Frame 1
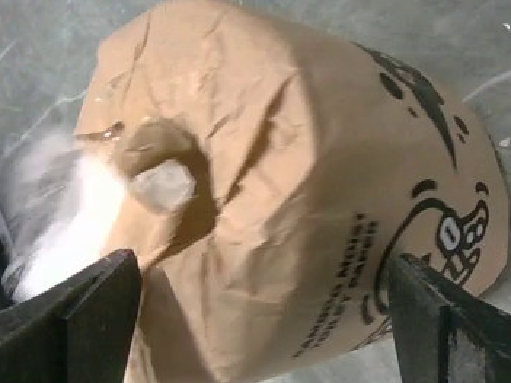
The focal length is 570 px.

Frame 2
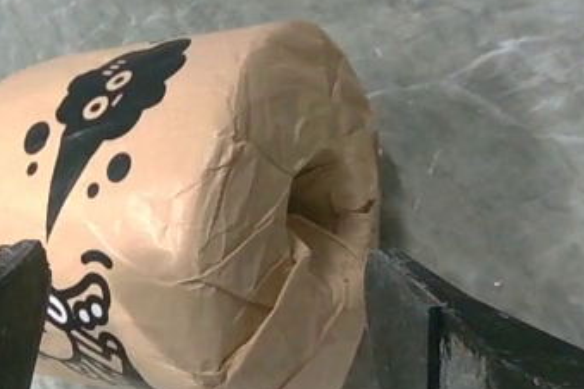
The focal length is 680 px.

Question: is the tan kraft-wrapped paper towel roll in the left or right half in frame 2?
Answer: left

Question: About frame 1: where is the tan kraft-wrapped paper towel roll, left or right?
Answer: right

